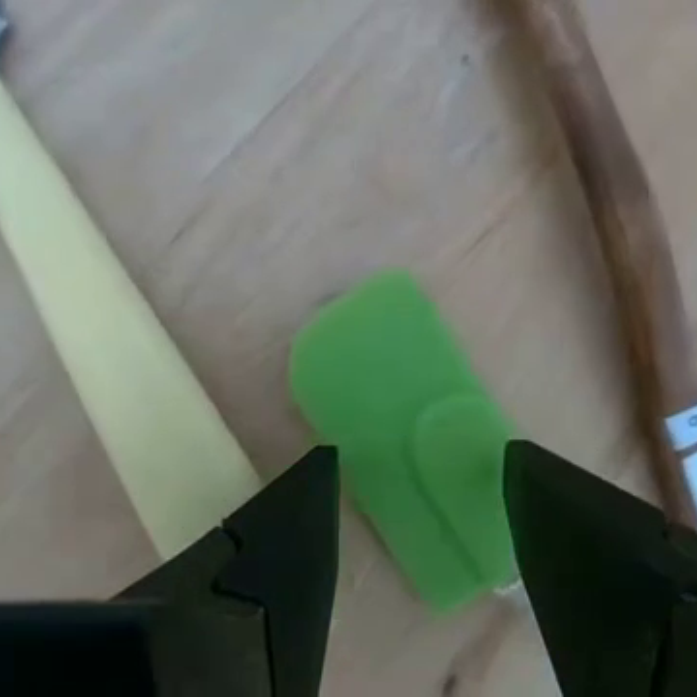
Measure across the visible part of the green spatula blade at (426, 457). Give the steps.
Real span ≈ 6.5 cm
Endpoints: (330, 302), (509, 590)
Span in pixels = √((509 - 330)² + (590 - 302)²) = 339 px
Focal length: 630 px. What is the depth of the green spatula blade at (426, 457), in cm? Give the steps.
Depth = focal length × real span / span in pixels = 630 × 6.5 / 339 = 12.1 cm
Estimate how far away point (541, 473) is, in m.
0.09
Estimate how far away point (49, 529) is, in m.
0.11
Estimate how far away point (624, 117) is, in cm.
13.5
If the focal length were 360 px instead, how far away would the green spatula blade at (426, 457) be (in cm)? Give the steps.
Depth = focal length × real span / span in pixels = 360 × 6.5 / 339 = 6.9 cm
